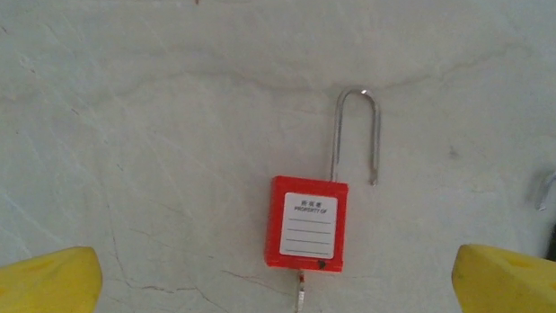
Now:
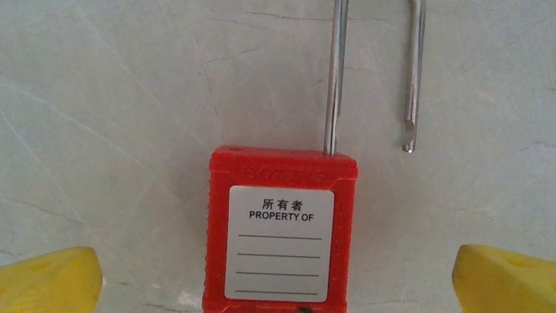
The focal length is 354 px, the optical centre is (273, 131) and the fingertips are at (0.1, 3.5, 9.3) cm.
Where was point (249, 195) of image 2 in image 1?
[294, 198]
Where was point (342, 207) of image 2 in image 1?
[341, 207]
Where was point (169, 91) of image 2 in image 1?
[247, 146]
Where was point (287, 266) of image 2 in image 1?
[313, 237]
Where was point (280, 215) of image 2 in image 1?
[310, 209]
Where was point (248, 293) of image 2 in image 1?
[292, 251]
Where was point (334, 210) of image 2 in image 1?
[337, 208]
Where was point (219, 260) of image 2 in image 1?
[278, 232]
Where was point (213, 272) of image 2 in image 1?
[274, 239]
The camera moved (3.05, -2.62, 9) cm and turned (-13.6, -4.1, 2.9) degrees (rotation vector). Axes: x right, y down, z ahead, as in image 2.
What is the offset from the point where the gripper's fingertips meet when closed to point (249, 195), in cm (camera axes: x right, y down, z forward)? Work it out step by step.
Match in image 1: (294, 198)
Lens distortion: small
Without the rotation = (294, 198) rotated by (13.6, 4.1, -2.9) degrees = (320, 112)
Disparity in y = 112 - 195 = -83 px
Pixels from centre = 112 - 131 = -19 px
Depth = (focal length · move down - pixels from centre · move ahead) / disparity = (354 · (-2.62) - (-19) · 9) / (-83) = (-927.48 - (-171)) / (-83) = -756.48 / (-83) = 9.1 cm
Right of the camera = (x - centre x) · depth / focal length = (249 - 273) · 9.1 / 354 = -0.6 cm
Down from the camera = (y - centre y) · depth / focal length = (195 - 131) · 9.1 / 354 = 1.6 cm
Offset = (right, down, depth) - fingertips = (-0.6, 1.6, 9.1) - (0.1, 3.5, 9.3) = (-0.7, -1.9, -0.2) cm
Would the fingertips close on that exact spot? maybe
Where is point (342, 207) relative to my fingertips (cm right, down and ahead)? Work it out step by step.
Match in image 1: (341, 207)
Lens distortion: small
Without the rotation = (341, 207) rotated by (13.6, 4.1, -2.9) degrees = (368, 118)
Disparity in y = 118 - 207 = -89 px
Pixels from centre = 118 - 131 = -13 px
Depth = (focal length · move down - pixels from centre · move ahead) / disparity = (354 · (-2.62) - (-13) · 9) / (-89) = (-927.48 - (-117)) / (-89) = -810.48 / (-89) = 9.1 cm
Right of the camera = (x - centre x) · depth / focal length = (342 - 273) · 9.1 / 354 = 1.8 cm
Down from the camera = (y - centre y) · depth / focal length = (207 - 131) · 9.1 / 354 = 2.0 cm
Offset = (right, down, depth) - fingertips = (1.8, 2.0, 9.1) - (0.1, 3.5, 9.3) = (1.7, -1.5, -0.2) cm
Would the fingertips close on that exact spot? maybe
